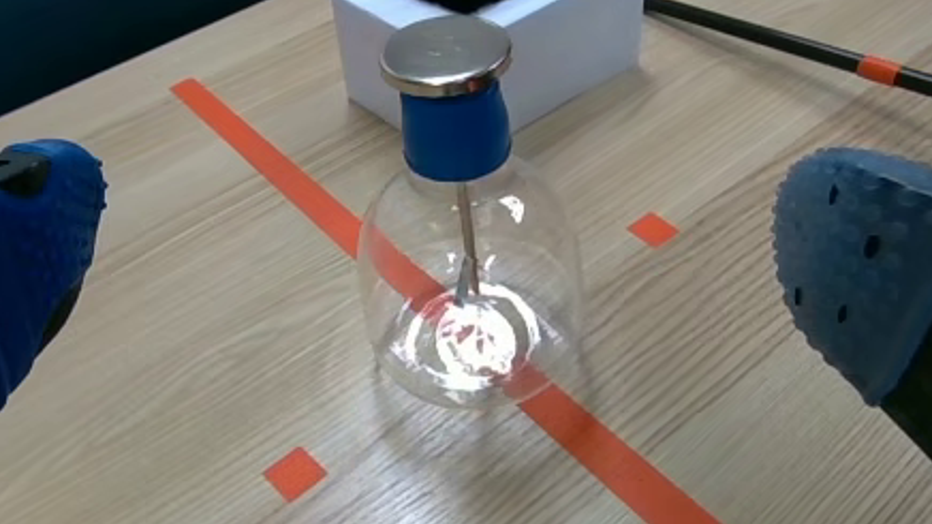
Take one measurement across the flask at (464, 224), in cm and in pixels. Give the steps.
True size ~ 15.8 cm
Endpoints: (444, 18), (482, 406)
Apparent size = sqrt((482 - 444)**2 + (406 - 18)**2) = 390 px
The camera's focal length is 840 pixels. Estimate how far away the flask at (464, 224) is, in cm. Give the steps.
Depth = focal length * true size / apparent size = 840 * 15.8 / 390 = 34.0 cm
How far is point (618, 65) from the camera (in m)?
0.534
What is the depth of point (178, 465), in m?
0.356
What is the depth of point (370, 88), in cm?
52.7
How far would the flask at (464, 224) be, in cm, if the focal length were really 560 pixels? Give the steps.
Depth = focal length * true size / apparent size = 560 * 15.8 / 390 = 22.7 cm
